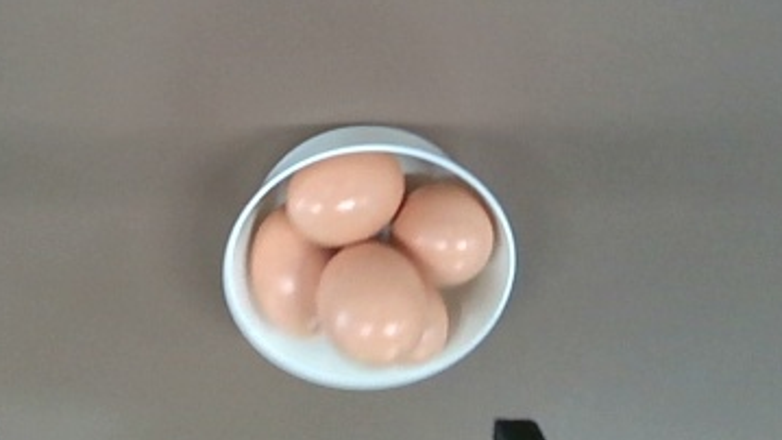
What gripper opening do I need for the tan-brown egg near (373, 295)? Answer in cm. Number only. 4.4
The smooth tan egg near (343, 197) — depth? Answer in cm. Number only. 32.8
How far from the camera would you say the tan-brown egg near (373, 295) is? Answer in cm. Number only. 31.8
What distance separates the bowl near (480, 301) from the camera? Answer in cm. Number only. 35.8
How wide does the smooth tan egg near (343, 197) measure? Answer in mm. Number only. 35
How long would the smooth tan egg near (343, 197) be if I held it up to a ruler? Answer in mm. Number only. 49
